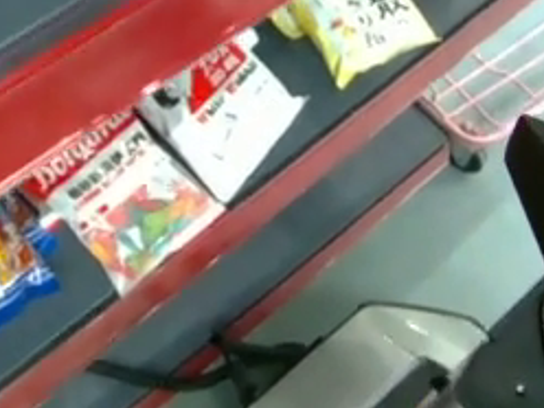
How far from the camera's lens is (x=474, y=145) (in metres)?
1.274

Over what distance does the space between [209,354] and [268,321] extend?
0.508ft

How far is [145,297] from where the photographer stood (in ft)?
2.157

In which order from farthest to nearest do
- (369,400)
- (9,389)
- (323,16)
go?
(369,400), (323,16), (9,389)

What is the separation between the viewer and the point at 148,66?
0.271 metres

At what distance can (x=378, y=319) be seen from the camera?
3.278 ft

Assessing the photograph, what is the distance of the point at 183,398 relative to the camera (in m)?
1.076

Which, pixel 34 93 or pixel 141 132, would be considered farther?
pixel 141 132

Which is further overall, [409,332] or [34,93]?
[409,332]

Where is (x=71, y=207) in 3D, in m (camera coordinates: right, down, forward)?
(-0.178, 0.003, 0.618)

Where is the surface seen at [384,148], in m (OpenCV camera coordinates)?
(0.184, -0.095, 1.231)

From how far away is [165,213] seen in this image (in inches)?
25.69

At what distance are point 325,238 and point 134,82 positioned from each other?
904 millimetres

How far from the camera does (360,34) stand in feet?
2.475

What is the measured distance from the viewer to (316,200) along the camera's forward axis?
1172mm

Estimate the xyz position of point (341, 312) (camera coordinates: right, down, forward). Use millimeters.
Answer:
(110, 180, 1232)

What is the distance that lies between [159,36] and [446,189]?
3.749ft

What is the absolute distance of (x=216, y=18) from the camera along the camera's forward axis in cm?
28.4

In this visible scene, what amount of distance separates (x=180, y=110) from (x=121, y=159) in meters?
0.075

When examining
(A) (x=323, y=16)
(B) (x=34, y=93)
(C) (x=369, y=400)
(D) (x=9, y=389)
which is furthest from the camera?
(C) (x=369, y=400)

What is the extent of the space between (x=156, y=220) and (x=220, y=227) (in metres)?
0.067

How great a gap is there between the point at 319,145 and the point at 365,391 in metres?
0.396
